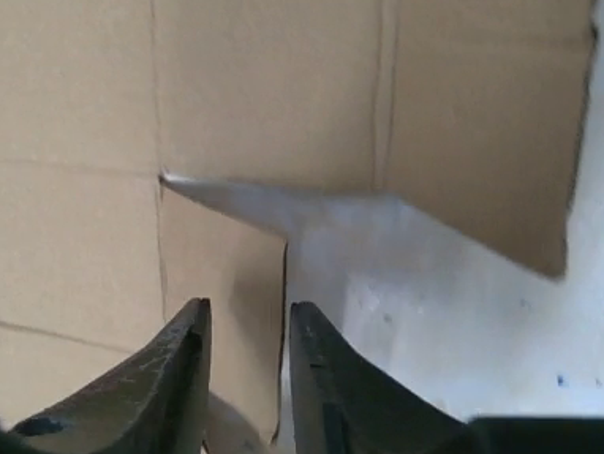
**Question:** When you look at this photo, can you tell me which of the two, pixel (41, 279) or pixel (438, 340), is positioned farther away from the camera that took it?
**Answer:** Pixel (41, 279)

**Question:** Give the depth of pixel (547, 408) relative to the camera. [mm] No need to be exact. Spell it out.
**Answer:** One hundred sixty millimetres

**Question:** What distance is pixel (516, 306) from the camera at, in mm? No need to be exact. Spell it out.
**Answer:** One hundred fifty-four millimetres

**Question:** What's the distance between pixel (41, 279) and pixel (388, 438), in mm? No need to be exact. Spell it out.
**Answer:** One hundred sixty-four millimetres

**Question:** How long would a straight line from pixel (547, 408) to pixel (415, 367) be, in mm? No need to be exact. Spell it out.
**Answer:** Thirty-four millimetres

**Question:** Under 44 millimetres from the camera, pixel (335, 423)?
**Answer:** No

